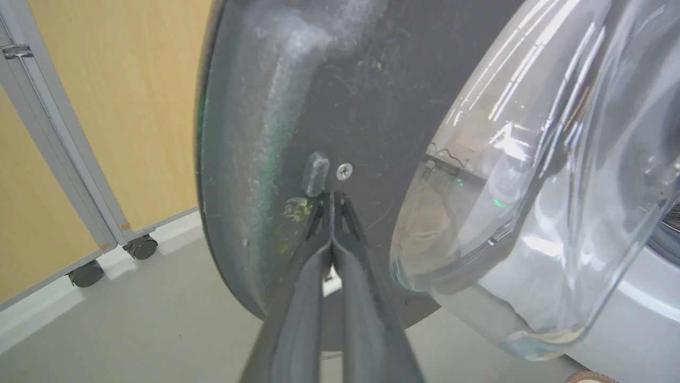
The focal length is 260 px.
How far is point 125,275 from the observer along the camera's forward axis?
2.127ft

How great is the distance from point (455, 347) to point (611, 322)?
282 mm

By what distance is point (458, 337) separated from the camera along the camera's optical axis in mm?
562

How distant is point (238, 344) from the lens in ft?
1.746

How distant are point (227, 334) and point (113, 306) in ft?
0.926

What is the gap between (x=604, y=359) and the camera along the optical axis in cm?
45.8

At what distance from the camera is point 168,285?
0.642 m

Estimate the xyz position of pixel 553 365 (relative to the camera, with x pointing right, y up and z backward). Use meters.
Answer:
(0.451, -0.375, -0.506)

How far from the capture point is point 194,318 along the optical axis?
57.3 centimetres

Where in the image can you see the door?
(372, 80)

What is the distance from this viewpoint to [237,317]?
0.579m

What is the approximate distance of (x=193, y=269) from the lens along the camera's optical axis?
0.678 metres

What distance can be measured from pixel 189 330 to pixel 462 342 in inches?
23.19

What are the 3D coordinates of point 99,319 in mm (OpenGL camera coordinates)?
(-524, -301, -553)
